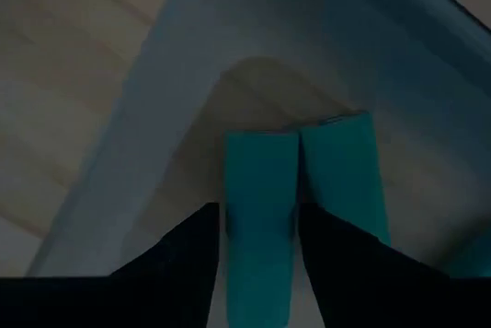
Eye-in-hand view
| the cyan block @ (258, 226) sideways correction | left by 0.1cm |
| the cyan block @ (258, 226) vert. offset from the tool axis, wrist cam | down by 0.1cm |
